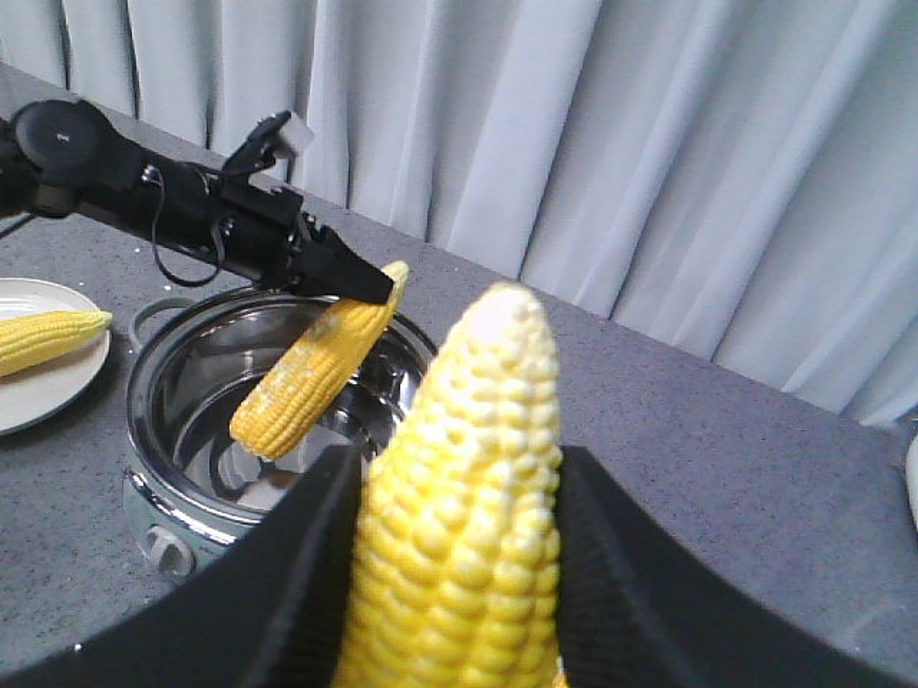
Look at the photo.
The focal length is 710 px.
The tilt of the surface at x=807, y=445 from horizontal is 0 deg.
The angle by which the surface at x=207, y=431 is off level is 52 deg.
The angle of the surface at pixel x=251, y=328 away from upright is 13 deg.
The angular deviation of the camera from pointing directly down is 47 deg.
